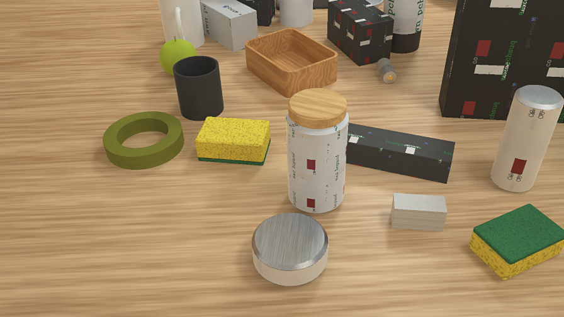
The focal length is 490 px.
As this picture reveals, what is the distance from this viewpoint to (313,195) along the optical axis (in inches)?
23.42

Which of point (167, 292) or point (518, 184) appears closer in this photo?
point (167, 292)

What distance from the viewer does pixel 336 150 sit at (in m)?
0.560

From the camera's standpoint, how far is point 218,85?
2.563 ft

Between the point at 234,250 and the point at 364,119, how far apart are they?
1.059 feet

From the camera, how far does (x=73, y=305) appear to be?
0.525m

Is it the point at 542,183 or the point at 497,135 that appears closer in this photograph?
the point at 542,183

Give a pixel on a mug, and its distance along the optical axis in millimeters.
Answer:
(182, 21), 957 millimeters

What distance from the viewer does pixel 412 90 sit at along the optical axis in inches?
33.28

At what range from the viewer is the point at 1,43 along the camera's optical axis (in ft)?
3.442

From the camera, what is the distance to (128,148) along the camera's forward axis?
70.1 centimetres

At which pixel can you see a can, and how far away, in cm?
(289, 249), 53.1 cm

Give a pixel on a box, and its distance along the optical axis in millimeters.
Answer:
(400, 153), 653 millimeters

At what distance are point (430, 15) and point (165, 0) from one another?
1.880ft

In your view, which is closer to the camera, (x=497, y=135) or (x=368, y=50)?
(x=497, y=135)

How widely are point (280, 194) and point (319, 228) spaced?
112 millimetres

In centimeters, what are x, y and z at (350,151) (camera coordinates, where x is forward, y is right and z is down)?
(68.1, 9.5, -1.0)

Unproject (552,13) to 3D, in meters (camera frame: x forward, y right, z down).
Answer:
(0.657, 0.360, -0.193)

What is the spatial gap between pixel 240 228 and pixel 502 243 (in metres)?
0.298

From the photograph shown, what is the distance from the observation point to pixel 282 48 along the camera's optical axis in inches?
37.75
